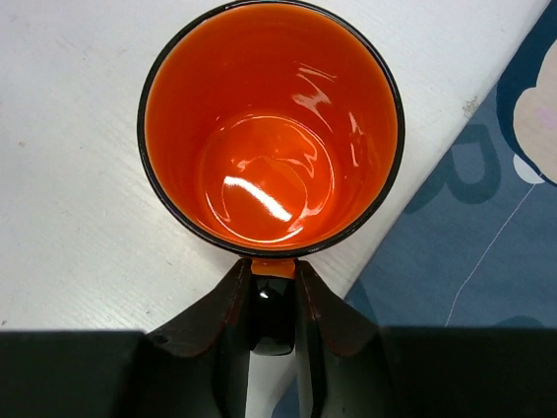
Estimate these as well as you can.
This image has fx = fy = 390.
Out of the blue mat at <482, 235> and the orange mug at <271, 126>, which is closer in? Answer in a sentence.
Comparing the blue mat at <482, 235> and the orange mug at <271, 126>, the smaller distance from the camera belongs to the orange mug.
